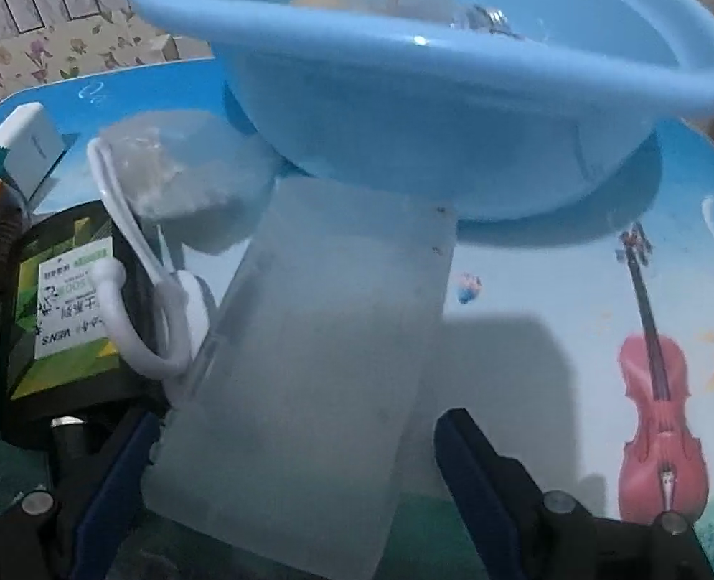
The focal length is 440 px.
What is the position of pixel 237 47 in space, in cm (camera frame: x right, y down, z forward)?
(-2.4, -5.3, 8.3)

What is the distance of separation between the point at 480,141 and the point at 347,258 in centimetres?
5.2

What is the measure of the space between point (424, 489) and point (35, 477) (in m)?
0.129

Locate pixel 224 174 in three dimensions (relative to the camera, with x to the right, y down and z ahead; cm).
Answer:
(-4.7, -4.2, 14.9)

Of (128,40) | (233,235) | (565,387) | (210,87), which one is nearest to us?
(565,387)

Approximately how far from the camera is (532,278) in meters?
0.156

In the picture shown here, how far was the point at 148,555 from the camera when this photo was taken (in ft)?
0.335

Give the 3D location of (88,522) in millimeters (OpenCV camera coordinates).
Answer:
(-47, 43, 61)

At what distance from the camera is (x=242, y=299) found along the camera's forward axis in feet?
0.420

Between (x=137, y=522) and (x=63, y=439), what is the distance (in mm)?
34

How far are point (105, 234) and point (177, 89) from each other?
0.141m

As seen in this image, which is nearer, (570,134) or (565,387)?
(570,134)

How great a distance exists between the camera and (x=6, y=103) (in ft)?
0.844

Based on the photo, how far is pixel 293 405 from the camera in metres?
0.117

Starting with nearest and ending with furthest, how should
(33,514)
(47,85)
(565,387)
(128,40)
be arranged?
(33,514) → (565,387) → (47,85) → (128,40)

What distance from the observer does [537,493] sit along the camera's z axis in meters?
0.078

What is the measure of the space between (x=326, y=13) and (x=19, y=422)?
0.137 metres

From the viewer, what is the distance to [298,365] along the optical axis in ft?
0.398

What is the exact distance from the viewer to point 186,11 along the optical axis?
8.3 centimetres

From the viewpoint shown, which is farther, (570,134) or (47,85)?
(47,85)

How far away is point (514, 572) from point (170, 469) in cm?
9.4

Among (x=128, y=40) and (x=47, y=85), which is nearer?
(x=47, y=85)

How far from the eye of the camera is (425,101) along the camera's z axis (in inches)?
3.91
